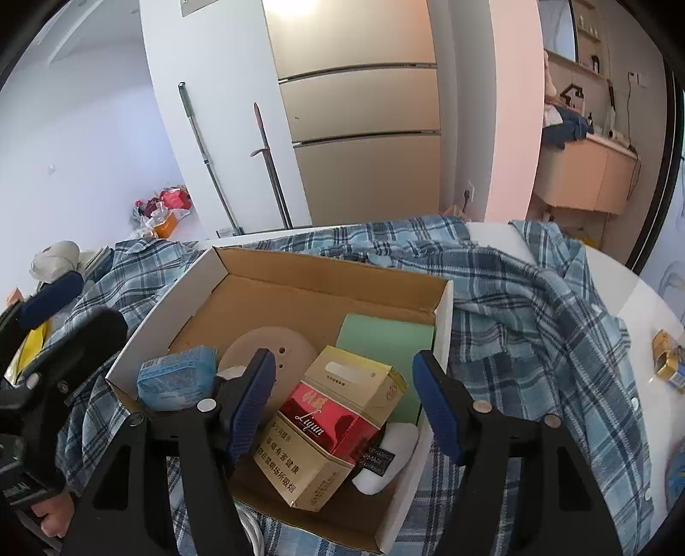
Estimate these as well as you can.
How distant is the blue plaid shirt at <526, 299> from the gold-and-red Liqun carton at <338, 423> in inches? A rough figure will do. 7 in
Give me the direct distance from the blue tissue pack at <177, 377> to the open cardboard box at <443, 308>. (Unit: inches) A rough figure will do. About 8 in apart.
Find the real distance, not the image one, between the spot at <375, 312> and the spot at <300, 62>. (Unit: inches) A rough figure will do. It comes to 34 in.
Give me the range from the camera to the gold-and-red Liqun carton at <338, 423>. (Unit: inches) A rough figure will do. Close to 5 in.
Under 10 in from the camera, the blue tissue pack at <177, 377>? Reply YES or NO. YES.
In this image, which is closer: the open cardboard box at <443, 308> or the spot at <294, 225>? The open cardboard box at <443, 308> is nearer the lens.
